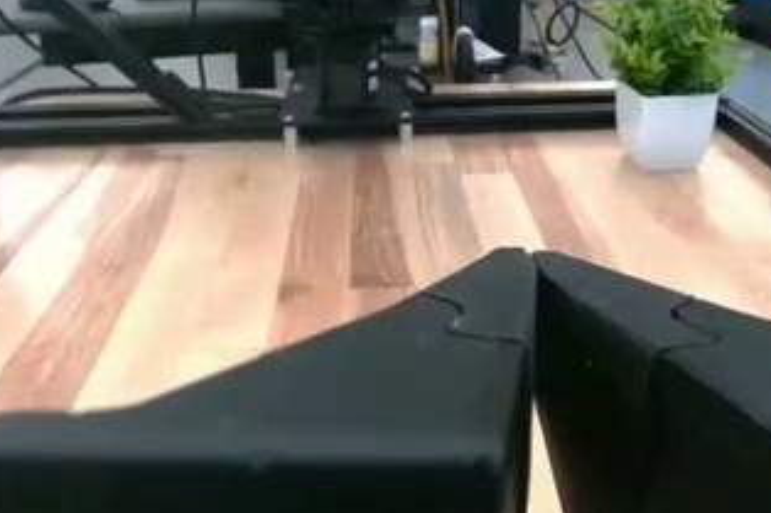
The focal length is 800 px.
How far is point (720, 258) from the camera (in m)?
0.526
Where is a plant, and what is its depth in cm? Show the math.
Position in the image: (669, 42)
Edge pixels: (613, 27), (726, 20)
Span in the image = √((726 − 613)² + (27 − 20)²) = 113 px
True span ≈ 8.9 cm
Depth = focal length × true span / span in the image = 800 × 8.9 / 113 = 63.0 cm
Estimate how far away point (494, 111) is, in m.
0.784
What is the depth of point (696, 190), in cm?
63.6
